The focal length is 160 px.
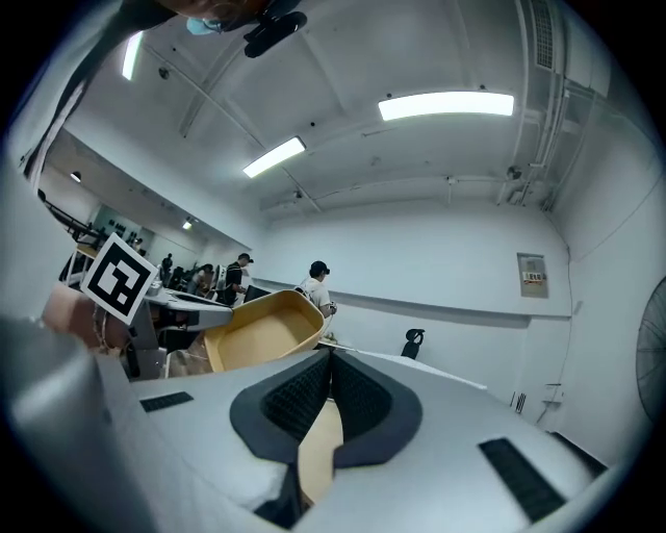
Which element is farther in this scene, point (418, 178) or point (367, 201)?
point (367, 201)

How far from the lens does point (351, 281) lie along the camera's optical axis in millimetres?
2257

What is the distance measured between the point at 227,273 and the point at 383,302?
2420mm

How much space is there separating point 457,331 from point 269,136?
379.7cm

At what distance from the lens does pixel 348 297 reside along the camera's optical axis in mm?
2335

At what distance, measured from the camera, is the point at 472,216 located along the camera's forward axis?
168.0cm

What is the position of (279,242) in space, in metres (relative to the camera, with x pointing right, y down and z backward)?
(-1.213, -0.614, -3.434)

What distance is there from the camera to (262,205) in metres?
3.476

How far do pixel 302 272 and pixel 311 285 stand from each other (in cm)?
112.2

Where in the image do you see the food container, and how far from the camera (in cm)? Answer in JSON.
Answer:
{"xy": [265, 334], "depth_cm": 23.5}

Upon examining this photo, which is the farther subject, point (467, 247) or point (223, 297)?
point (223, 297)

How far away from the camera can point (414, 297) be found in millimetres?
1770

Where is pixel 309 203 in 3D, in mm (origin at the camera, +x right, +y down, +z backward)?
(-471, -1326, -3020)

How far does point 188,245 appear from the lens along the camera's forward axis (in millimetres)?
5211

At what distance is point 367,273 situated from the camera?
2.173 metres

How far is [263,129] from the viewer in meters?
1.847

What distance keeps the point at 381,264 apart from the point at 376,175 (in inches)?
54.94

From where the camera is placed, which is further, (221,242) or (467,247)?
(221,242)
